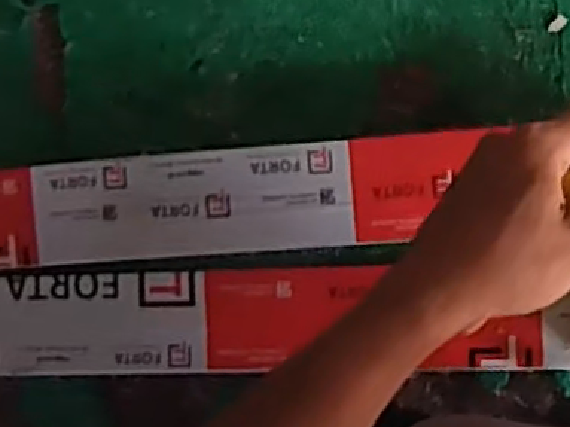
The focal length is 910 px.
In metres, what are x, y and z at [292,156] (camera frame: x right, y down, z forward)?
(0.006, -0.041, 0.665)

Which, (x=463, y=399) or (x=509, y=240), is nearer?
(x=509, y=240)

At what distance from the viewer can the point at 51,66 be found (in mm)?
734

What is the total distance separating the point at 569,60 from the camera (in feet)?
2.133

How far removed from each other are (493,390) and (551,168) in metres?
0.305

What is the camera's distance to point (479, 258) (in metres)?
0.386

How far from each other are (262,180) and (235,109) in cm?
7.4

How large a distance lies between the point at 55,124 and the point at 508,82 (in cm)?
35.4

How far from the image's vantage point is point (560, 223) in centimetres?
39.2

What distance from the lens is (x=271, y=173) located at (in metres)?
0.667

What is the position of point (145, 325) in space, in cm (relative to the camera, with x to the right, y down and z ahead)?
(-10.4, 8.4, 68.9)

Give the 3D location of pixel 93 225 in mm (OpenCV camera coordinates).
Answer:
(-142, 9, 694)

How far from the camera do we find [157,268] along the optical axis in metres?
0.688

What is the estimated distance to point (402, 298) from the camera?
394mm

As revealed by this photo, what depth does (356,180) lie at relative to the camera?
655 millimetres

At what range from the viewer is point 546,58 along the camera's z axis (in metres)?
0.655

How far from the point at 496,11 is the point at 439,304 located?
34.6 cm

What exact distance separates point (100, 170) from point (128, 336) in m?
0.126

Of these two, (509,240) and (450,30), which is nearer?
(509,240)

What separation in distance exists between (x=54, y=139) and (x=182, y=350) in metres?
0.201
